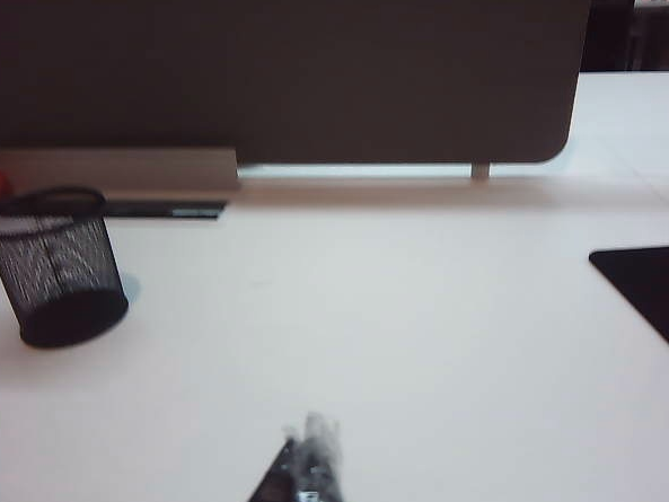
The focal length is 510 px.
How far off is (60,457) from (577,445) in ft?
1.013

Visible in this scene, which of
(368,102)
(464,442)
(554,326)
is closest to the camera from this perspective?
(464,442)

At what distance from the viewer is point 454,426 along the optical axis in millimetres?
318

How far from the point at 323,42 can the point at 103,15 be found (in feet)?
0.878

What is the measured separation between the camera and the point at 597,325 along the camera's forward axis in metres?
0.396

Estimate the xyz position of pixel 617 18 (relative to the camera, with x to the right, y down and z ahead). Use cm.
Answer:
(166.9, -137.1, 297.4)

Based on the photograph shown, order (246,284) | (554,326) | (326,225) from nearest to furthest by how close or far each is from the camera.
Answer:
(554,326) → (246,284) → (326,225)

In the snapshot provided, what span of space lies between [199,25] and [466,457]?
1.824ft

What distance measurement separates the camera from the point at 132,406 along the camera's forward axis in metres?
0.351

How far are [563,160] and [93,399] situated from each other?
660 mm

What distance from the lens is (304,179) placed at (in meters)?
0.715

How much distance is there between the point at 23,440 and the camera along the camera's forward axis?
12.98 inches

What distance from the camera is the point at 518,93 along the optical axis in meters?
0.608

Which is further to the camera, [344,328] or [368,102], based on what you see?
[368,102]

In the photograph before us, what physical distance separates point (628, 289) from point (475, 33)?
0.329 m

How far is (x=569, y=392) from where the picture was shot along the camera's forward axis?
1.109 ft

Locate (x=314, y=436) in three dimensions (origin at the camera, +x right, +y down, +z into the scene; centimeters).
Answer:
(-1.2, 11.4, 31.9)

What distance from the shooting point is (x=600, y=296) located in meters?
0.431

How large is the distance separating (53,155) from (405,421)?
60.6 cm

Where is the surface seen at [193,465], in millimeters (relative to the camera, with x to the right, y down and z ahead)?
(-82, 126, 306)

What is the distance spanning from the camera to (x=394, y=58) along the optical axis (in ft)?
1.987

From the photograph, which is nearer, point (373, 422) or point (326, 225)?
point (373, 422)
